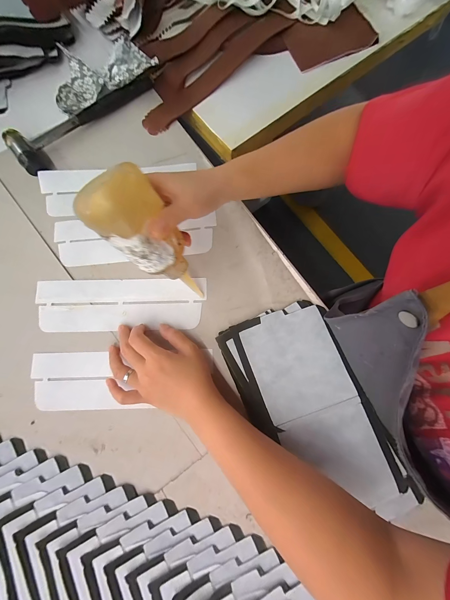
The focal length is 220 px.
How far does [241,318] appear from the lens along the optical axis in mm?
298

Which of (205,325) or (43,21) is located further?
(43,21)

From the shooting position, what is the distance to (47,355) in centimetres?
28.9

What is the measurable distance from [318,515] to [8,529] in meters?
0.323

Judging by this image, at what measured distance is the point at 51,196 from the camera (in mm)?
330

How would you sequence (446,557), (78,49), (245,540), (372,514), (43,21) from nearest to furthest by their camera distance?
(446,557) → (372,514) → (245,540) → (43,21) → (78,49)

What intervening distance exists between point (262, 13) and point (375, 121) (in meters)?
0.341

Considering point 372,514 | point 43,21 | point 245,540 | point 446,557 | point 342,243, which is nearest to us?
point 446,557

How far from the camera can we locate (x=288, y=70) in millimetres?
375

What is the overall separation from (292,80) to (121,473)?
0.620 m

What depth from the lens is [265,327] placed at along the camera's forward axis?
28.5 centimetres

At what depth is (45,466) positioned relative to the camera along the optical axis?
0.263 m

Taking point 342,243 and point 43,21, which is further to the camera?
point 342,243

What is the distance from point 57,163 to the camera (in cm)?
34.7

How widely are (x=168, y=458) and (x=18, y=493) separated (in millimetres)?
170

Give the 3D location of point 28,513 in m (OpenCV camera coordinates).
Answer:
(-0.217, 0.236, 0.248)

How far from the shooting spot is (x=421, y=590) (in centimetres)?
14.8

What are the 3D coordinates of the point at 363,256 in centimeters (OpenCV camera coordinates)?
(67.7, -21.4, 109.7)

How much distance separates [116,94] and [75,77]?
74 mm

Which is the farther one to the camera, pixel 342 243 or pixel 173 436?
pixel 342 243

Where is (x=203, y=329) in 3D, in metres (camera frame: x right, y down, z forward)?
(-0.028, 0.039, 0.295)

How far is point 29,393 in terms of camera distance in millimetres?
280

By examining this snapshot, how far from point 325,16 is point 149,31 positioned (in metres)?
0.296
